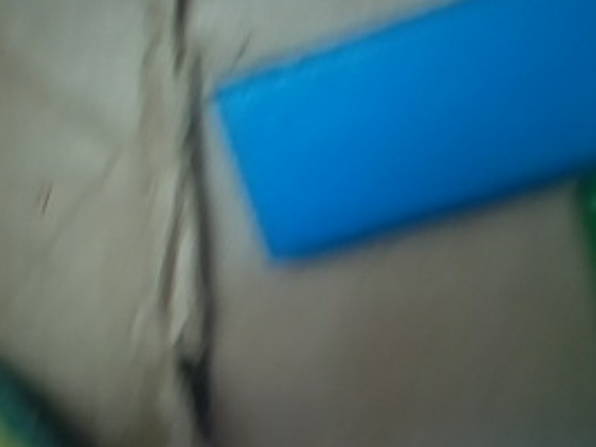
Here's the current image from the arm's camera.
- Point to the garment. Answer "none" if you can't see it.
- none
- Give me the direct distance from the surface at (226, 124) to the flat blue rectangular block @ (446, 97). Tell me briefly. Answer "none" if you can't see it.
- Somewhere around 3.2 cm.
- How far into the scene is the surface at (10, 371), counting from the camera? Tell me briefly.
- Estimated at 13.5 cm.
